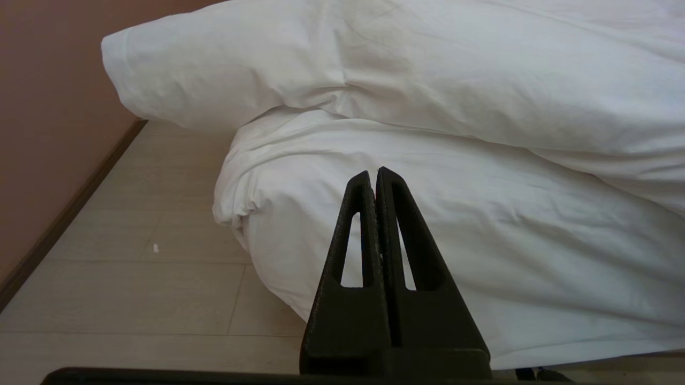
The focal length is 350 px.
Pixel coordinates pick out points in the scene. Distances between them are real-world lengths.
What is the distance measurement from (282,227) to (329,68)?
0.594ft

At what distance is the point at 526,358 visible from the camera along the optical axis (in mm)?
470

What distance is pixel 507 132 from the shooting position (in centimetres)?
32.6

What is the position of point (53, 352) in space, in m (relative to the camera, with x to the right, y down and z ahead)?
(-0.679, 0.368, 0.821)

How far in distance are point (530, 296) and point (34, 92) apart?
4.170 feet

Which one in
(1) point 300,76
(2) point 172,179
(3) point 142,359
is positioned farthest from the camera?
(2) point 172,179

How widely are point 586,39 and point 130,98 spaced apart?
54.7 cm

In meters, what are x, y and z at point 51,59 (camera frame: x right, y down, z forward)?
(-0.840, -0.399, 1.012)

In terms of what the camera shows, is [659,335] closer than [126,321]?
Yes

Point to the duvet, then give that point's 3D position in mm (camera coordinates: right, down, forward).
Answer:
[428, 69], at (82, -119, 327)

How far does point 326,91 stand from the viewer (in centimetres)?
39.1

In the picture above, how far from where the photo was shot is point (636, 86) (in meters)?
0.290

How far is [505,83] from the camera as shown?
0.306 metres

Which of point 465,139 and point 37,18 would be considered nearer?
point 465,139

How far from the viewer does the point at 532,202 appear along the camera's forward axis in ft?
1.174

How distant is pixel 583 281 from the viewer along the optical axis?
0.396 m

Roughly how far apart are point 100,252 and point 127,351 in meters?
0.335

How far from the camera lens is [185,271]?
0.948 m
